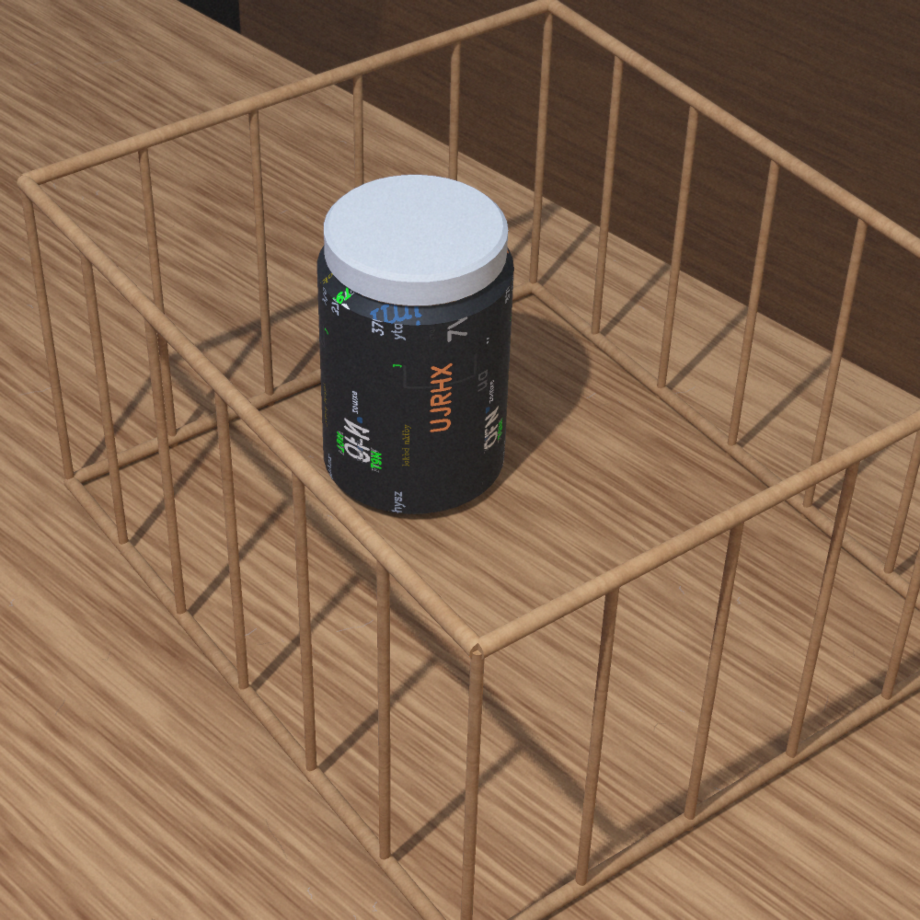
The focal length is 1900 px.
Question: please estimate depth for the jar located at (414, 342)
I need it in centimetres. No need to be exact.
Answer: 73

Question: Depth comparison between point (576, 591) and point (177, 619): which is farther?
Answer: point (177, 619)

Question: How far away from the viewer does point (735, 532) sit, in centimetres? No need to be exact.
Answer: 58

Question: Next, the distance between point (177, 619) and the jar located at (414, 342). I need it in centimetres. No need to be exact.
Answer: 14

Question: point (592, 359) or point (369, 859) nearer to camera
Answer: point (369, 859)

